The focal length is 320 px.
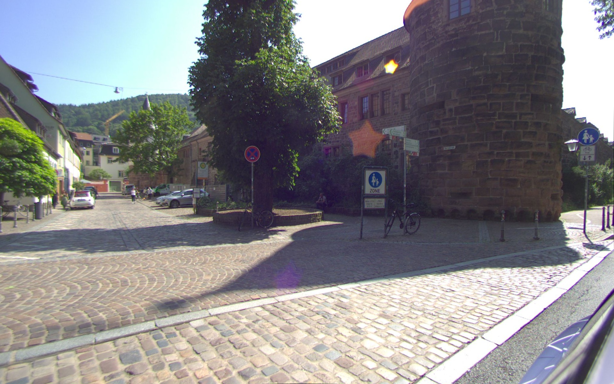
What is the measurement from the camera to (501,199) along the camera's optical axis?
47.8 ft

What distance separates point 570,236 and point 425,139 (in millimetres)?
7940

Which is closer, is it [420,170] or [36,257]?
[36,257]

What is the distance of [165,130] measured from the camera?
182ft

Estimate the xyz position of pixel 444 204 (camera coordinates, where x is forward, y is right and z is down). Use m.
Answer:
(15.98, 7.14, 0.77)

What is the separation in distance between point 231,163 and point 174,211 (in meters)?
12.5

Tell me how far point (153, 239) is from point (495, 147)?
14.8m

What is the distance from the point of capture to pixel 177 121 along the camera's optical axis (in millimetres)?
54133

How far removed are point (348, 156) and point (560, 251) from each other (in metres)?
12.3

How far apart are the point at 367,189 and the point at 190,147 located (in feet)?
160

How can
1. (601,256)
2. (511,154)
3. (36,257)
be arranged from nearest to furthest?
(36,257) → (601,256) → (511,154)

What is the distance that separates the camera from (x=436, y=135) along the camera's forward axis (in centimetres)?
1634

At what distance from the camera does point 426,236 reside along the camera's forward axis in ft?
33.1

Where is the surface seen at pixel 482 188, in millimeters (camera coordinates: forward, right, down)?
(14903, 8448, -21)

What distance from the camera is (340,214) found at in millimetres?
18054

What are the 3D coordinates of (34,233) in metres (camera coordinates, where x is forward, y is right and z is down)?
(10.83, -9.14, 1.49)

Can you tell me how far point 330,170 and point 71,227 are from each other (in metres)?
13.4

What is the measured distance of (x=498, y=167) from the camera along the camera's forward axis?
14.7 meters

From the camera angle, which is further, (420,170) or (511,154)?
(420,170)

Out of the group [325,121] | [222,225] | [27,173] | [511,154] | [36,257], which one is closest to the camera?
[36,257]

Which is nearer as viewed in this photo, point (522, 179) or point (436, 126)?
point (522, 179)

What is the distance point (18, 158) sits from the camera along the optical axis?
18730mm

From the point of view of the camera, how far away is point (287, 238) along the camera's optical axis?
9.61m
